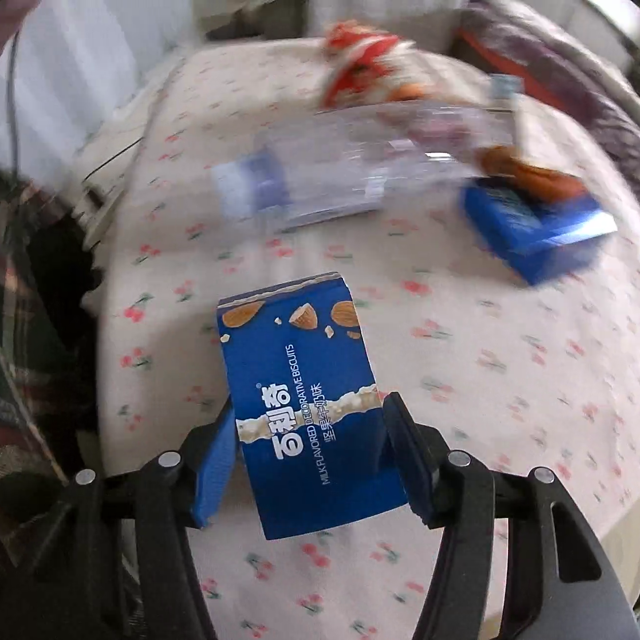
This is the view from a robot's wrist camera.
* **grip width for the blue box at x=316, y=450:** 51 mm
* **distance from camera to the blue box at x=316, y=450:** 98 mm
